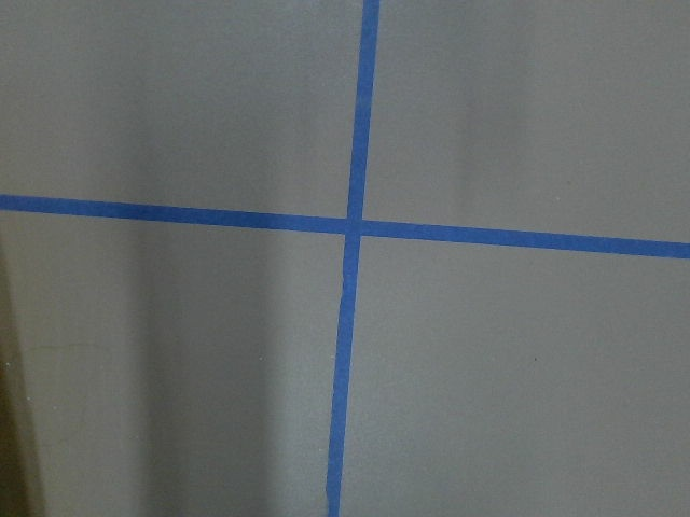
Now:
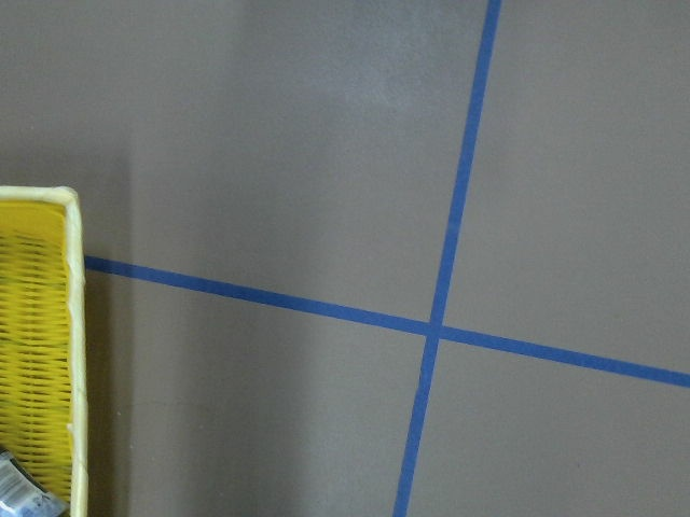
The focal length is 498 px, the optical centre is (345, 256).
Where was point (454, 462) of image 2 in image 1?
[394, 373]
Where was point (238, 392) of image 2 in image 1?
[138, 324]
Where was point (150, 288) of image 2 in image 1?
[15, 217]
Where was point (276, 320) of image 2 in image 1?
[168, 237]
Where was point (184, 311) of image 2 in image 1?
[60, 240]
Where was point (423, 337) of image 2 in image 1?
[341, 236]
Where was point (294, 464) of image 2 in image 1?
[215, 396]
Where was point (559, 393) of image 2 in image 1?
[506, 282]
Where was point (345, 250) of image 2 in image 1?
[237, 145]
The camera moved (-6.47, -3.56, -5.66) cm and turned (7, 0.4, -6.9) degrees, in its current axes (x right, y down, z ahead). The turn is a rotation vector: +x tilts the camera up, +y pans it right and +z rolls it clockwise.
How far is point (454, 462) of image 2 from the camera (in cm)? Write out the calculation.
Same point in image 1: (394, 373)
Lens distortion: small
Without the rotation = (394, 373) rotated by (-7, -0.4, 6.9) degrees = (374, 444)
Shift in x = 374 - 454 = -80 px
Pixels from centre = 374 - 345 = 29 px
Depth = (focal length * move right - pixels from centre * move ahead) / shift = (498 * (-6.47) - 29 * (-5.66)) / (-80) = (-3222.06 - (-164.14)) / (-80) = -3057.92 / (-80) = 38.2 cm
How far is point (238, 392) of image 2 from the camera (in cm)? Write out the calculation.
Same point in image 1: (138, 324)
Lens distortion: small
Without the rotation = (138, 324) rotated by (-7, -0.4, 6.9) degrees = (119, 361)
Shift in x = 119 - 238 = -119 px
Pixels from centre = 119 - 345 = -226 px
Depth = (focal length * move right - pixels from centre * move ahead) / shift = (498 * (-6.47) - (-226) * (-5.66)) / (-119) = (-3222.06 - 1279.16) / (-119) = -4501.22 / (-119) = 37.8 cm
